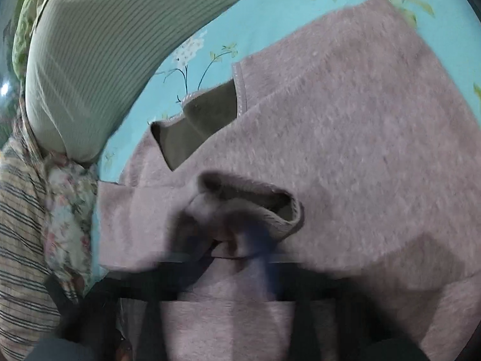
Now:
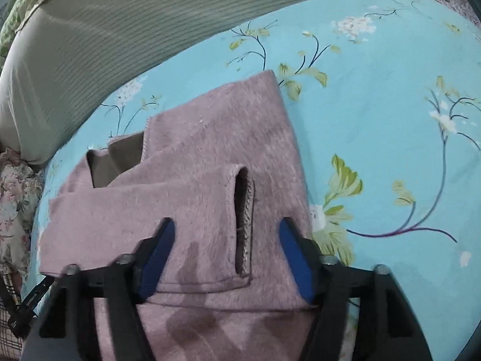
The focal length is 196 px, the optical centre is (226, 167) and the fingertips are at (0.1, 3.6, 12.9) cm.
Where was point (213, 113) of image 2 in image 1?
[332, 42]
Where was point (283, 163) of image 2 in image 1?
[445, 87]
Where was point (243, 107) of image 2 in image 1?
[379, 28]
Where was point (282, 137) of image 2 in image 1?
[432, 60]
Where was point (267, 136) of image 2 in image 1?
[416, 59]
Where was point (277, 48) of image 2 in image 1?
out of view
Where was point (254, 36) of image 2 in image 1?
out of view
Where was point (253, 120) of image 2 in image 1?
[397, 41]
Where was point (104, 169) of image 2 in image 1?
[179, 140]
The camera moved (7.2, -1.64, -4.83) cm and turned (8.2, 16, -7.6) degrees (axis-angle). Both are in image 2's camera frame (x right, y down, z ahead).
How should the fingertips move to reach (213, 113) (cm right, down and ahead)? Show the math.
In image 1: (332, 42)
Lens distortion: too large to triangulate
Depth ≈ 19.4 cm
Right of the camera ≈ -1.2 cm
Down from the camera ≈ -5.5 cm
From the fingertips = (right, down, depth) - fingertips = (-1.2, -5.5, 19.4) - (0.1, 3.6, 12.9) = (-1.3, -9.1, 6.5) cm
Would closing now pinch that exact spot? no
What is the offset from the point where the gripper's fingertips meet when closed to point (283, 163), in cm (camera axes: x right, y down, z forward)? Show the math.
In image 1: (445, 87)
Lens distortion: too large to triangulate
Depth ≈ 13.5 cm
Right of the camera ≈ 4.1 cm
Down from the camera ≈ -0.3 cm
From the fingertips = (right, down, depth) - fingertips = (4.1, -0.3, 13.5) - (0.1, 3.6, 12.9) = (4.0, -3.9, 0.6) cm
Would closing now pinch that exact spot? no
